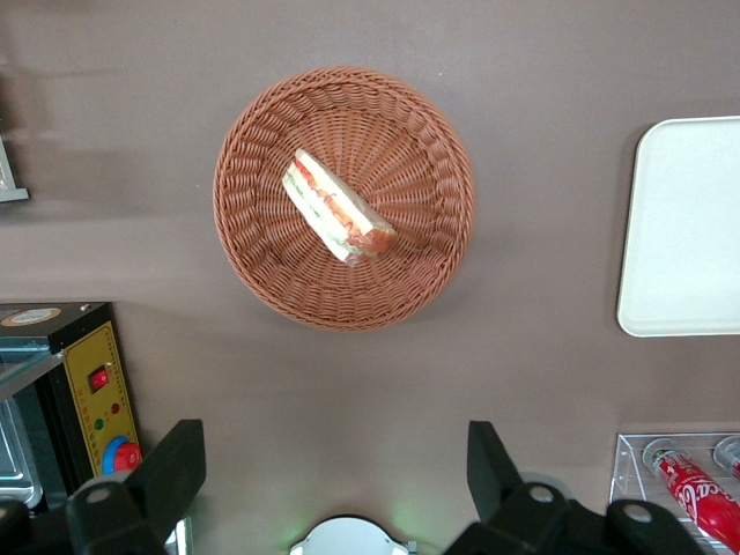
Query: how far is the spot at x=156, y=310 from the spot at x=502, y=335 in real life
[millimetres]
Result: 469 mm
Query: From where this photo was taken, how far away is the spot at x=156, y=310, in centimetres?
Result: 61.0 cm
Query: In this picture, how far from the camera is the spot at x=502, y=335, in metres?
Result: 0.598 m
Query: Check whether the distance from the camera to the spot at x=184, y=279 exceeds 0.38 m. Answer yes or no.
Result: Yes
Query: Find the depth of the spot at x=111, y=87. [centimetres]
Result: 52.5 cm
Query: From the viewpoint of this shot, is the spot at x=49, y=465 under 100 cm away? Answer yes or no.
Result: Yes
